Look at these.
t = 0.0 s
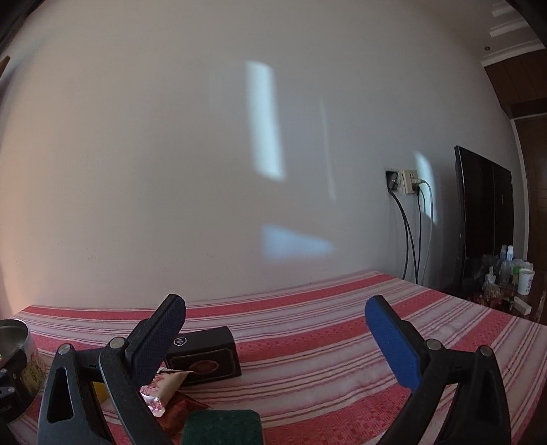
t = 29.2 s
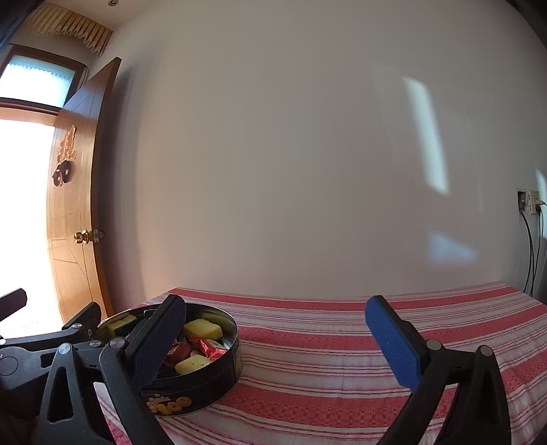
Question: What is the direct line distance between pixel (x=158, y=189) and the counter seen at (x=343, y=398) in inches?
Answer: About 32.6 inches.

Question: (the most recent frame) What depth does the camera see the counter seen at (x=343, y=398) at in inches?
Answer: About 8.1 inches.

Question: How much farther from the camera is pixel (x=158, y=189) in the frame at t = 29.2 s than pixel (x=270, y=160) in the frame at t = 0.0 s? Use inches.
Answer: 8.0 inches.

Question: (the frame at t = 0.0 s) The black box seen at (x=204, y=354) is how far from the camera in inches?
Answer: About 8.3 inches.

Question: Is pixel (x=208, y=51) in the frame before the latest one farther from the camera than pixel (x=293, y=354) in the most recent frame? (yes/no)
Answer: Yes.

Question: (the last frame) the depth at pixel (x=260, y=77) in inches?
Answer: About 24.1 inches.

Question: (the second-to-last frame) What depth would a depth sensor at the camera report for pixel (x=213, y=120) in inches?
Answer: About 19.7 inches.

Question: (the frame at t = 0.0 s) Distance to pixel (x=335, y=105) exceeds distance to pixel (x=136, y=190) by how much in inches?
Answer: About 4.9 inches.

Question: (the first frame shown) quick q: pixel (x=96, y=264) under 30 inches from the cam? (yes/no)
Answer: Yes.

